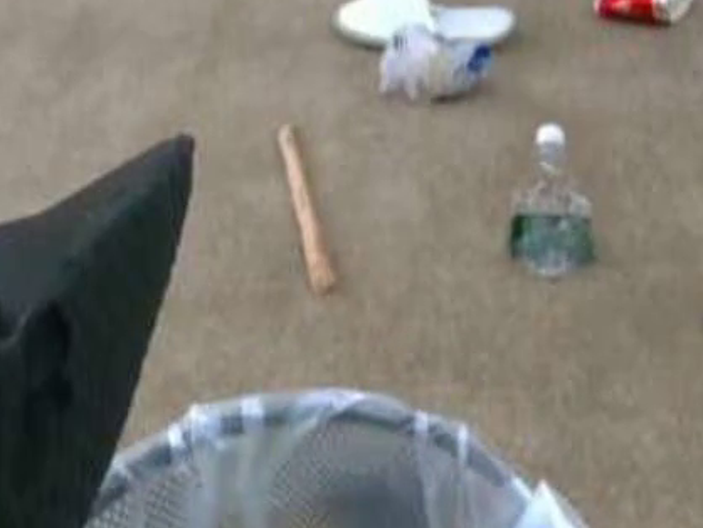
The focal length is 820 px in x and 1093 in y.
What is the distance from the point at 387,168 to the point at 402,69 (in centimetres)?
13.2

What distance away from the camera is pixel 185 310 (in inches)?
32.57

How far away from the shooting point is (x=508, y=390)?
71.7cm

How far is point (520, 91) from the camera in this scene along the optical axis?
1.05 metres

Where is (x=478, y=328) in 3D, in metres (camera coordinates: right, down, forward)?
(0.122, 0.045, 0.772)

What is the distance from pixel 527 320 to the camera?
2.535 ft

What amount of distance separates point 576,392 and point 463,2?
669 millimetres

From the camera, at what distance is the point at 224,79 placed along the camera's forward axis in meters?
1.14

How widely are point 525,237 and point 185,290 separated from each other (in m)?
0.35

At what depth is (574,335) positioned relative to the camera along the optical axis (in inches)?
29.63

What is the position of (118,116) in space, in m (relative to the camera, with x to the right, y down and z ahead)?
(-0.296, -0.145, 1.091)

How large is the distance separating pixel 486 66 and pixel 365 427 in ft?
2.41

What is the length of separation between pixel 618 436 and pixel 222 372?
0.35m

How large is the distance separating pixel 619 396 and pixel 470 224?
238 millimetres

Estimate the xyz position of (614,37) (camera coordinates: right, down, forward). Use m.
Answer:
(0.382, -0.246, 1.135)

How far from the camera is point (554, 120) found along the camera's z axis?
3.286 ft

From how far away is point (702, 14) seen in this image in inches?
45.83

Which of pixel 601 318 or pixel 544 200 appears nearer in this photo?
pixel 601 318

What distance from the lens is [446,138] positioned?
0.99 metres
